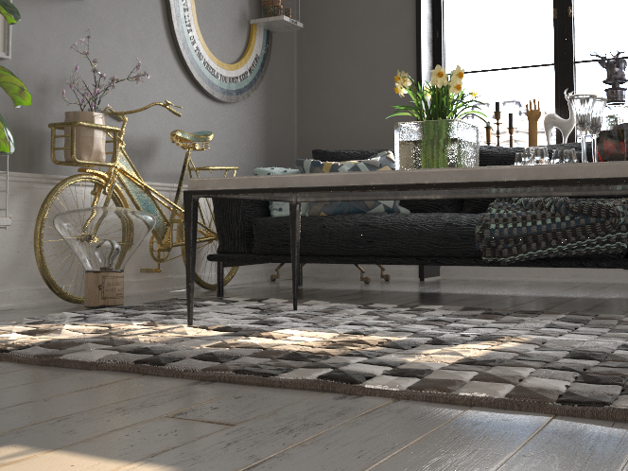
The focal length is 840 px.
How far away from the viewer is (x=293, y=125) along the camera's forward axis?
594 cm

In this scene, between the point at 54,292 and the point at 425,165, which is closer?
the point at 425,165

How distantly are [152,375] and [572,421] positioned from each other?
958mm

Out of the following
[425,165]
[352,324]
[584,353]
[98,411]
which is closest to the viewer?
[98,411]

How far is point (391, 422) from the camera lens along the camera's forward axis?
4.88 ft

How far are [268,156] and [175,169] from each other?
1.02 meters

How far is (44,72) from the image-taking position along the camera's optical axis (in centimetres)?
388

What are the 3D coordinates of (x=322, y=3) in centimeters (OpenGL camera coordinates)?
(6, 165, -585)

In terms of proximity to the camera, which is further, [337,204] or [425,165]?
[337,204]

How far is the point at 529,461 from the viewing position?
1237mm

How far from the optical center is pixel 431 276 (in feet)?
18.4

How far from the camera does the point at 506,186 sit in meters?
2.25

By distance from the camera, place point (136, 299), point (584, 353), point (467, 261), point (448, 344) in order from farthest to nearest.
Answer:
1. point (136, 299)
2. point (467, 261)
3. point (448, 344)
4. point (584, 353)

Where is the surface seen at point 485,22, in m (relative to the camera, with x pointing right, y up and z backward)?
(7.70, 9.55, -36.82)

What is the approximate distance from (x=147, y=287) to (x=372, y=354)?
2602 millimetres

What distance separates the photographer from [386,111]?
5623 mm

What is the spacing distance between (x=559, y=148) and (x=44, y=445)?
3226mm

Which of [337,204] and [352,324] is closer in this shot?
[352,324]

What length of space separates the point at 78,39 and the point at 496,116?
104 inches

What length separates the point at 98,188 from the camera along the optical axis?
3.98 meters

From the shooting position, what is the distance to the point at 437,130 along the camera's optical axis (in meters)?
2.63

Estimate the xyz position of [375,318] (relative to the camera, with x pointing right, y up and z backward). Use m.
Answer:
(0.23, -0.30, -3.08)

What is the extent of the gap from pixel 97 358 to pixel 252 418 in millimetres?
722
